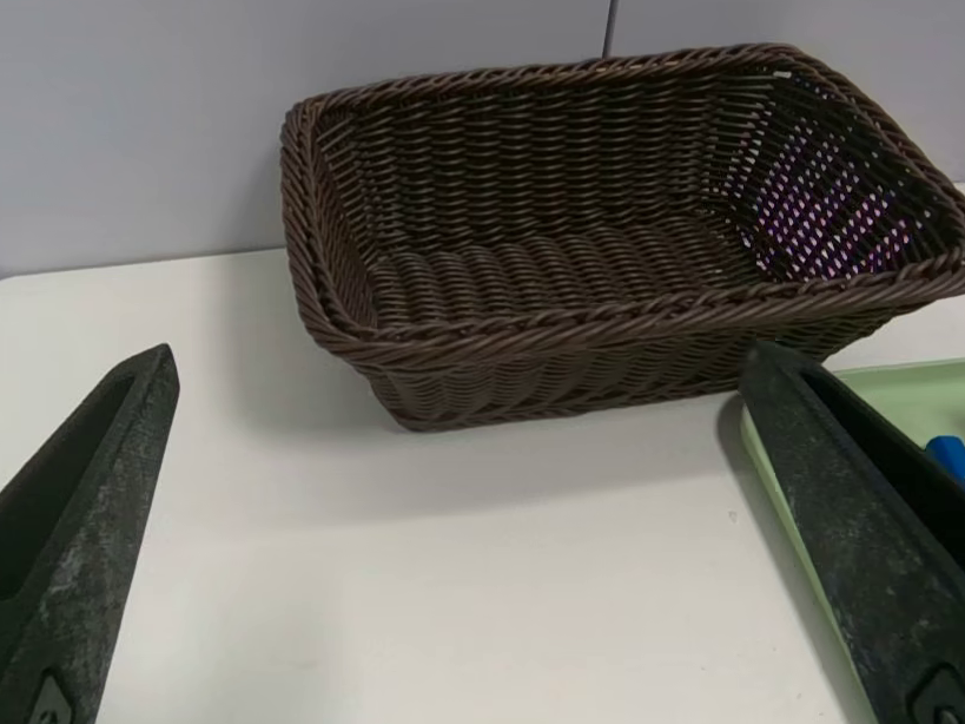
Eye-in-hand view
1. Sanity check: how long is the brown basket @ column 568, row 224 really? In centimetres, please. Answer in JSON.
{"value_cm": 29.8}
